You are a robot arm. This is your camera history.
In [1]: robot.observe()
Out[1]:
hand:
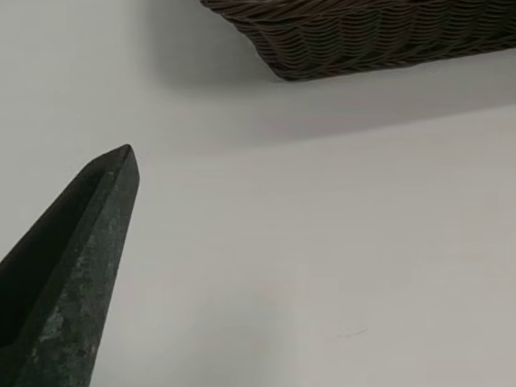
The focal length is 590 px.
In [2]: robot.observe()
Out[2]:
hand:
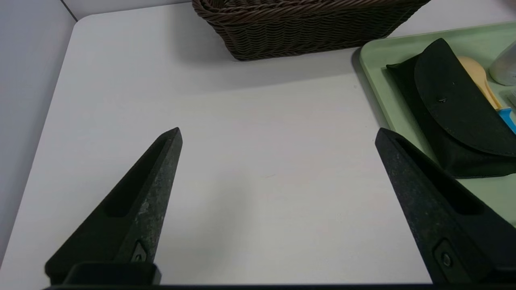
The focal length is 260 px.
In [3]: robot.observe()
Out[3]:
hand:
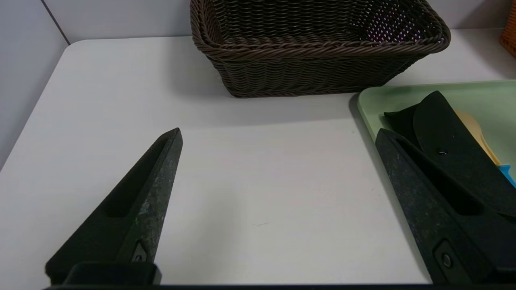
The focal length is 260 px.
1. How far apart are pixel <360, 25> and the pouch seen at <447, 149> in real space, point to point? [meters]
approx. 0.253m
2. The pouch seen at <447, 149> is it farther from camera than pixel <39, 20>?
no
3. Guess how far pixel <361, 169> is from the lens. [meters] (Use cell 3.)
approx. 0.301m
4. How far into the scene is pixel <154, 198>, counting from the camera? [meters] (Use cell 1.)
approx. 0.368m
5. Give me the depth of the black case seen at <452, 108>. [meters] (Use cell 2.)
approx. 0.276m
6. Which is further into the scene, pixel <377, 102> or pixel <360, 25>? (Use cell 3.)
pixel <360, 25>
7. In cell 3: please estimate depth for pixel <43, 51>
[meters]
approx. 0.376m
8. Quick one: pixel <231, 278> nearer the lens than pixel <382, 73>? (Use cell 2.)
yes
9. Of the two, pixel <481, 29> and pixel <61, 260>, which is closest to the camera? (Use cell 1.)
pixel <61, 260>
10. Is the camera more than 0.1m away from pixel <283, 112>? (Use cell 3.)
yes
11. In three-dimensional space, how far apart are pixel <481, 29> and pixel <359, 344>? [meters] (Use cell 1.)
approx. 0.209m
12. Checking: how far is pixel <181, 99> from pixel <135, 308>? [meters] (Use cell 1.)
approx. 0.148m
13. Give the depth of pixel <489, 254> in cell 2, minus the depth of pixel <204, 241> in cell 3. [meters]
-0.187m
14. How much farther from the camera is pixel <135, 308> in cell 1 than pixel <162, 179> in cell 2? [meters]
0.239m
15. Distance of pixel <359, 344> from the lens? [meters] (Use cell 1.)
approx. 0.301m
